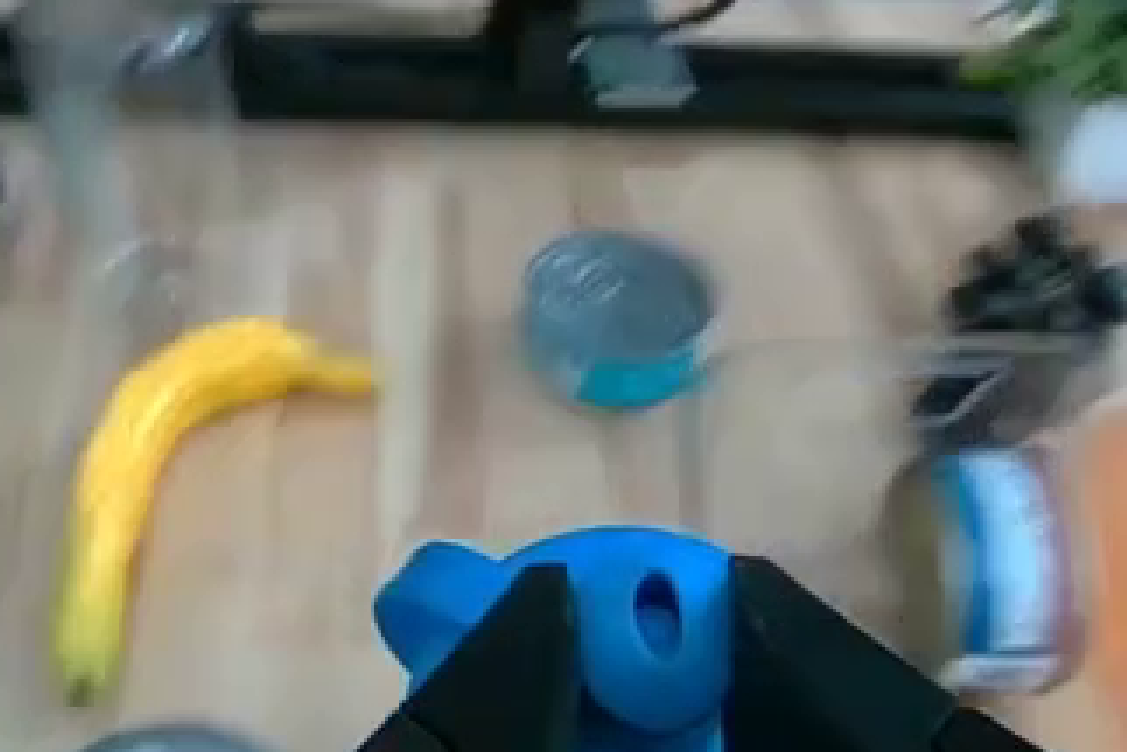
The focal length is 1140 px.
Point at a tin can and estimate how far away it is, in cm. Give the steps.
Location: (617, 306)
Edge pixels: (523, 320), (708, 320)
Apparent size = 708 - 523 = 185 px
Real size ~ 8.0 cm
Distance from the camera = focal length * real size / apparent size = 1140 * 8.0 / 185 = 49.3 cm
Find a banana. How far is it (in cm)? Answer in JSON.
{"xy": [236, 365], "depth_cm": 45.8}
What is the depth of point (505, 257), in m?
0.562
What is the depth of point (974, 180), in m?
0.650
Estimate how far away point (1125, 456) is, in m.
0.423
